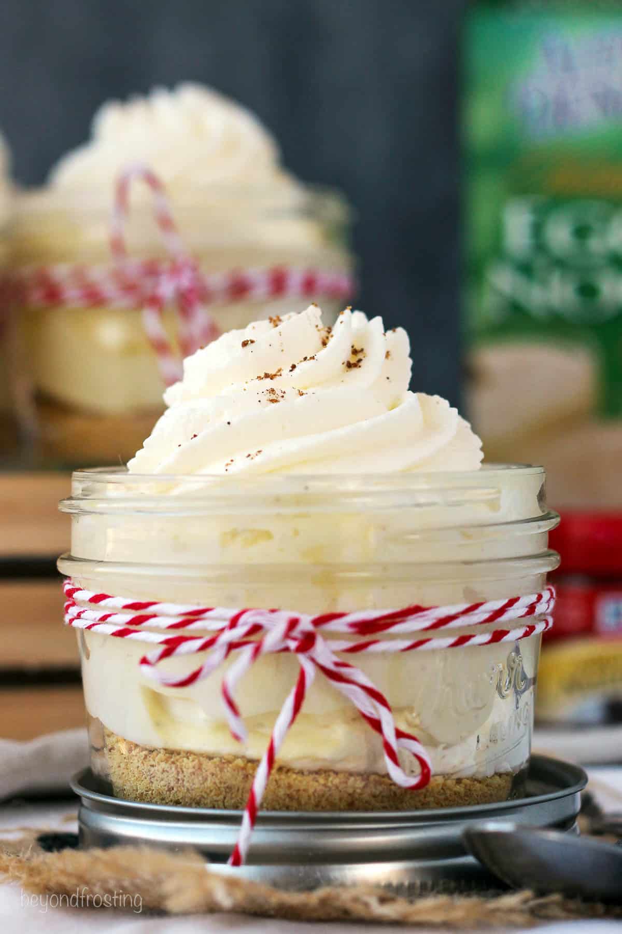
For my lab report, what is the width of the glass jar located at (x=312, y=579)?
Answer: 6.4 centimeters
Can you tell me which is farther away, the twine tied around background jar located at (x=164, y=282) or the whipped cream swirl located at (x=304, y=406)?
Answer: The twine tied around background jar
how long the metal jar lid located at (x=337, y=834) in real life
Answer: 6.8 centimeters
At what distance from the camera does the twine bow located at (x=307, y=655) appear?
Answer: 27.3 centimeters
